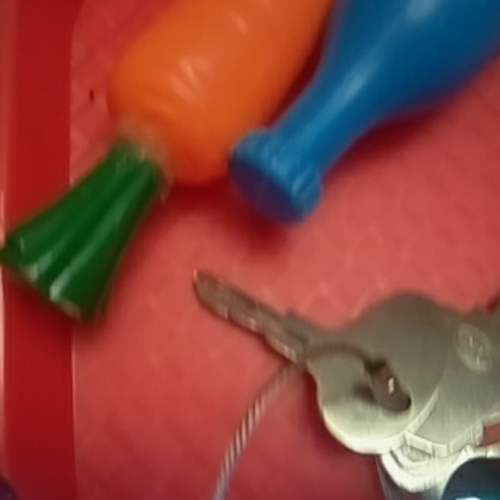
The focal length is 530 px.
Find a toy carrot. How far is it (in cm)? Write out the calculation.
Pixel: (216, 63)
Edges: (129, 46), (242, 134)
Size in the image = sqrt((242 - 129)^2 + (134 - 46)^2) = 143 px
True size ≈ 2.6 cm
Distance from the camera = focal length * true size / size in the image = 530 * 2.6 / 143 = 9.6 cm
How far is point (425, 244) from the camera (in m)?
0.110
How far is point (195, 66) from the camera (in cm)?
9.0
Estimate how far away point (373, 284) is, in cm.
10.9
